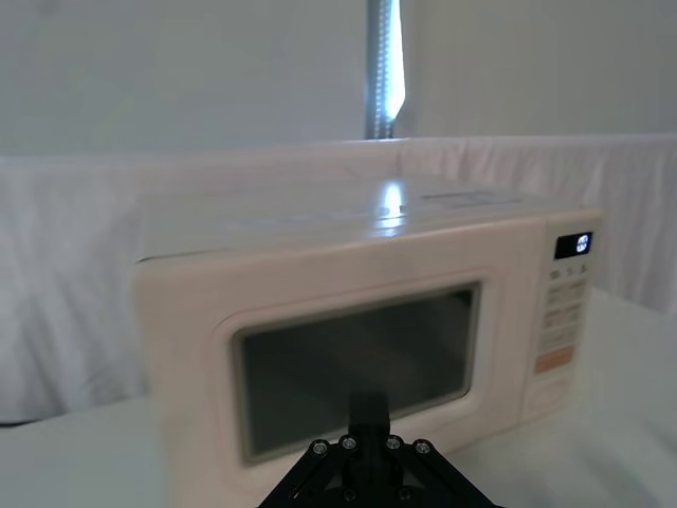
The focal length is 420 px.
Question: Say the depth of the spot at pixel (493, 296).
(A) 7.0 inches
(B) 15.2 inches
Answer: (B)

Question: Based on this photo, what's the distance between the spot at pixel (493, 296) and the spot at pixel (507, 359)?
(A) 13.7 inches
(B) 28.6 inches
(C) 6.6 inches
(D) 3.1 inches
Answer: (D)

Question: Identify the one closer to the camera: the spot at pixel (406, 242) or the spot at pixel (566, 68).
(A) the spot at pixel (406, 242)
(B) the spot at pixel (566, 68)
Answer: (A)

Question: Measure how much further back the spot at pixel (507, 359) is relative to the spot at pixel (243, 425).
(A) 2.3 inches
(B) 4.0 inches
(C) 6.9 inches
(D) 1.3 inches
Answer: (B)

